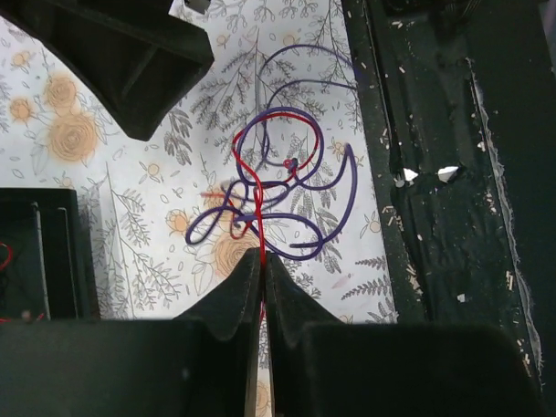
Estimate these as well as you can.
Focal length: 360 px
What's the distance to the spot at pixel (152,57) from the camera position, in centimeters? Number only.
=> 15.3
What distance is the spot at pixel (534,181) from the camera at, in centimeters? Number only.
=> 26.1
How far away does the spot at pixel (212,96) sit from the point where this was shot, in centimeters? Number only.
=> 28.5
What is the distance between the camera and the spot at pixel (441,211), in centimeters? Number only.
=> 26.8
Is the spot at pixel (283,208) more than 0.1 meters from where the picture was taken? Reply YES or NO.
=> YES
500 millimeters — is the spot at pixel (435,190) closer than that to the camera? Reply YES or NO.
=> YES
